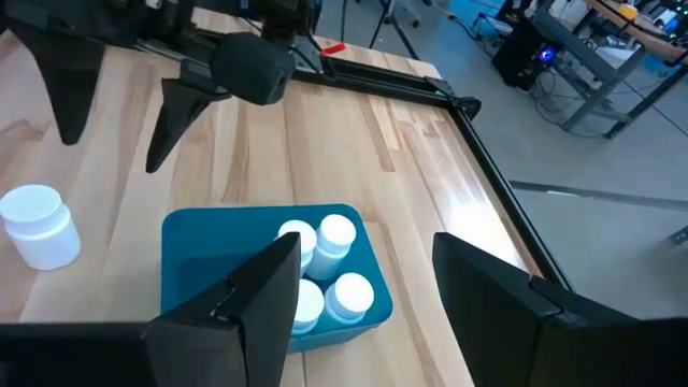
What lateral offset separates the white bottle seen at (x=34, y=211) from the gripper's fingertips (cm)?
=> left: 24 centimetres
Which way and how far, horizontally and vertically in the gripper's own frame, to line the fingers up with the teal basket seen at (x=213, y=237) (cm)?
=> left: 13 centimetres and down: 10 centimetres
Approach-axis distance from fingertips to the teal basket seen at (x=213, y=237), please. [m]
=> 0.20 metres
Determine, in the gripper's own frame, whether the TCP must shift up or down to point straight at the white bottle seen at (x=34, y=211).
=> down
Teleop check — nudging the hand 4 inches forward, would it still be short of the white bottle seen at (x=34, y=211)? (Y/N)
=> Y
